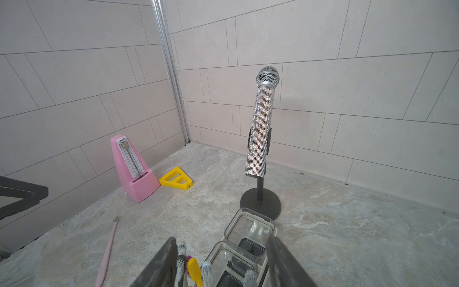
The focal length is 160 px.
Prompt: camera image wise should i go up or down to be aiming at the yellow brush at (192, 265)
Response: down

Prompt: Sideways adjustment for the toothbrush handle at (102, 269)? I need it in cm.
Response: left 28.3

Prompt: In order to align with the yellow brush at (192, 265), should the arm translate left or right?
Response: left

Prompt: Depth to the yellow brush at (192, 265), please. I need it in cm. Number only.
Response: 18.0

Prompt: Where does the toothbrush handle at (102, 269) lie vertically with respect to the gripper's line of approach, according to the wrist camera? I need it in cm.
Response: down 31.1

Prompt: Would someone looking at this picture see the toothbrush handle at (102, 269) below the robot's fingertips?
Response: yes

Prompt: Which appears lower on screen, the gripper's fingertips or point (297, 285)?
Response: point (297, 285)

